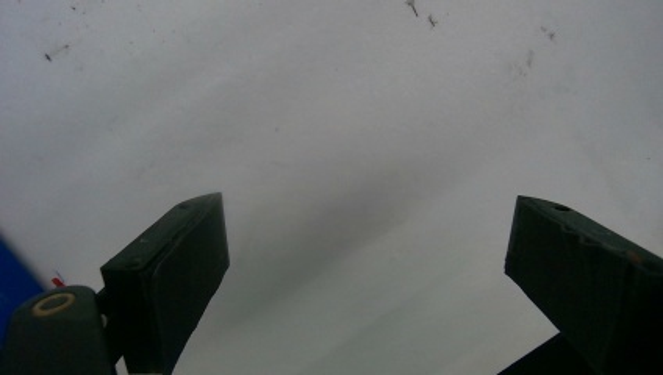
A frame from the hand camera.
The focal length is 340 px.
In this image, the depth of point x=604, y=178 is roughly 15.5 centimetres.
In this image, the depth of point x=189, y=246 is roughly 7.5 centimetres.
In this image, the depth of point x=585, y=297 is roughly 6.8 centimetres.
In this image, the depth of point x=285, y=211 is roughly 14.4 centimetres.
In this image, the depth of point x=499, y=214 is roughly 15.3 centimetres.
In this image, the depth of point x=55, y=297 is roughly 6.1 centimetres.
